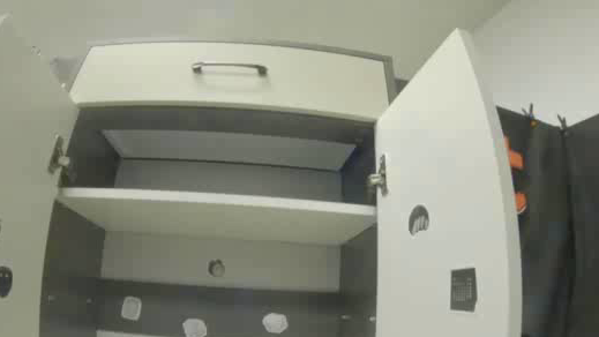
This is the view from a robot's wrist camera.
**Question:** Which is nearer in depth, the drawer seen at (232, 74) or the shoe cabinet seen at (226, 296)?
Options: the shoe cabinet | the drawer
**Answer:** the drawer

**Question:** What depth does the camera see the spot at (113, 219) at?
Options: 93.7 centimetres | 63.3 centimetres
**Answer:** 63.3 centimetres

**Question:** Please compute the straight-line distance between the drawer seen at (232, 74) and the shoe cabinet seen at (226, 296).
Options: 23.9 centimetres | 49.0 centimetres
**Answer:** 49.0 centimetres

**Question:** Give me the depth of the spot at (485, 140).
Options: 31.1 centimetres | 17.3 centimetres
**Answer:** 31.1 centimetres

